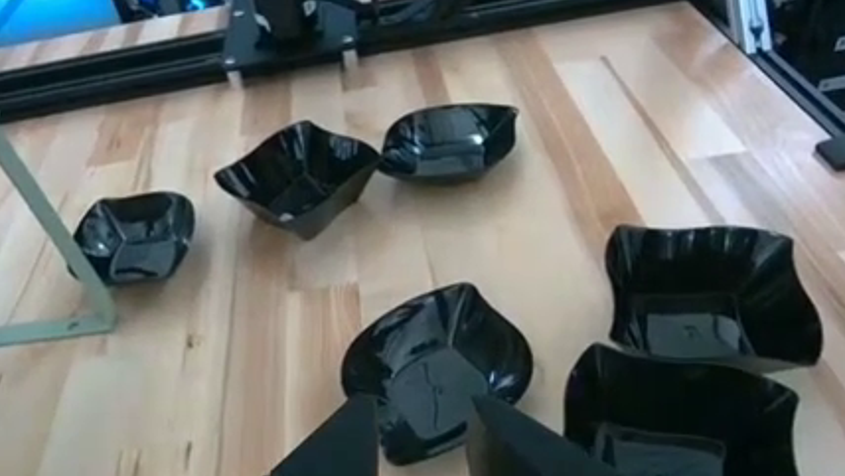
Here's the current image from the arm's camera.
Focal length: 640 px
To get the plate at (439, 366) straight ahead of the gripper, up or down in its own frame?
down
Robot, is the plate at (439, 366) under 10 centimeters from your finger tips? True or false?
false
